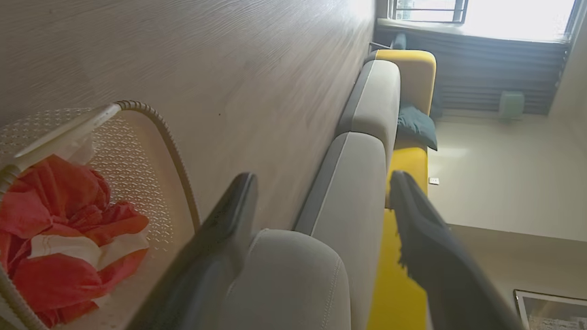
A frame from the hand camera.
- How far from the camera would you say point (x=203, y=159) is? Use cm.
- That's 81.2 cm.
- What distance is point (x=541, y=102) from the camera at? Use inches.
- The camera is 135.2 in from point (x=541, y=102).
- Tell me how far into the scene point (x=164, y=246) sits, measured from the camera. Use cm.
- Point (x=164, y=246) sits about 55.6 cm away.
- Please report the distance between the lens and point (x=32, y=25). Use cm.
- The camera is 42.5 cm from point (x=32, y=25).
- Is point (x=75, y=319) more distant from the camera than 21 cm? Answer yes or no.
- Yes.
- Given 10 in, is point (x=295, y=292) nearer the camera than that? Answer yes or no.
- No.
